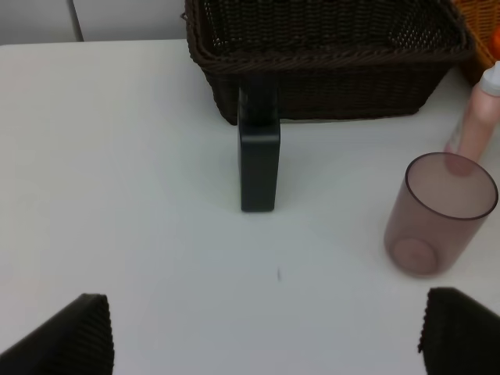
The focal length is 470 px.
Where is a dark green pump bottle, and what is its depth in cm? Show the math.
Position in the image: (258, 159)
Opposite edges: (239, 143), (280, 143)
Span in pixels = 280 − 239 = 41 px
Physical span ≈ 3.4 cm
Depth = focal length × physical span ÷ span in pixels = 470 × 3.4 ÷ 41 = 39.0 cm
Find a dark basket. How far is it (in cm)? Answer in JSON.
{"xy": [327, 55], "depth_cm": 46.9}
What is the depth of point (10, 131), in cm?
52.3
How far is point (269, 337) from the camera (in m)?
0.386
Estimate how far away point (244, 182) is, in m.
0.425
